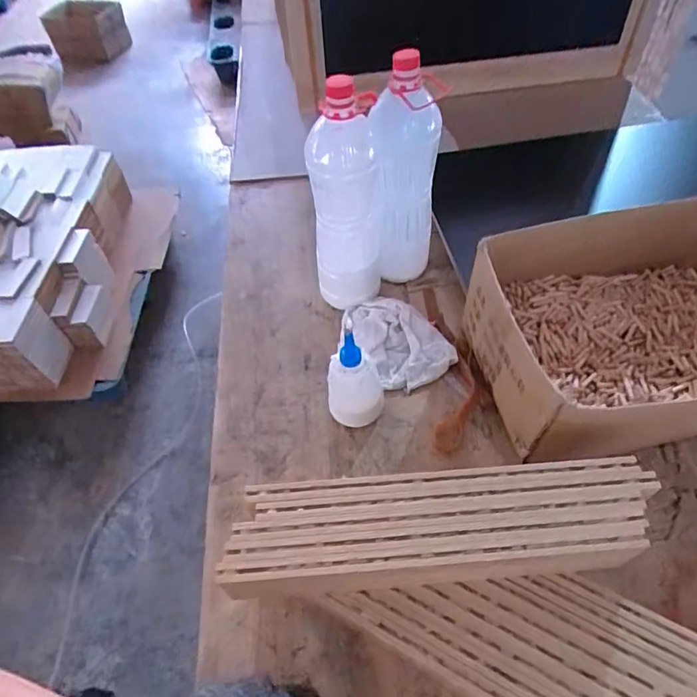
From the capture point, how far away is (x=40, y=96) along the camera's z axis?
233.8 cm

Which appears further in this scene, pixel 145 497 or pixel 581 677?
pixel 145 497

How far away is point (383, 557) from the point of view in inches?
15.86

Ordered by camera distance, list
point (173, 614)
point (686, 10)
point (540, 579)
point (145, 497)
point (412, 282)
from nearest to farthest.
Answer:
point (540, 579)
point (412, 282)
point (173, 614)
point (145, 497)
point (686, 10)

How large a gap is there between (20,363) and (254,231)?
926 millimetres

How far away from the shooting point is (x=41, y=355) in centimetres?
142.0

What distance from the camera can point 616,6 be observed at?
39.76 inches

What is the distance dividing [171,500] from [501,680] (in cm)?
121.8

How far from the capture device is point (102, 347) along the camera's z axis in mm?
1561

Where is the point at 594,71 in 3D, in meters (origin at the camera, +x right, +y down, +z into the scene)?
(0.560, -0.629, 1.134)

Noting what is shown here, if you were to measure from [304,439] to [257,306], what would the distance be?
253 mm

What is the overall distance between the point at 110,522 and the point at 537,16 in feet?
5.197

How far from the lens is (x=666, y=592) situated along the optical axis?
49.5cm

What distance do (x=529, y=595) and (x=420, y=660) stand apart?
0.361 feet

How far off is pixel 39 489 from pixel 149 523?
0.372 metres

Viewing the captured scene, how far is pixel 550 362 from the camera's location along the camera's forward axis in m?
0.601

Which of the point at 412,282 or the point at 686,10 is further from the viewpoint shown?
the point at 686,10

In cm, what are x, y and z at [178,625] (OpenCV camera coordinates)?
(-41.2, 67.1, 120.9)

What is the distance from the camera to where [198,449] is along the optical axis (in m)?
1.517

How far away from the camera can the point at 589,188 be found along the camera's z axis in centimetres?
86.7

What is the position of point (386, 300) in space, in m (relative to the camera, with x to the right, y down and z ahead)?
(0.052, -0.066, 0.692)

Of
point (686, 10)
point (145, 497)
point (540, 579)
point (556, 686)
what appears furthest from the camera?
point (686, 10)

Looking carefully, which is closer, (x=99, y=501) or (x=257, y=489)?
(x=257, y=489)
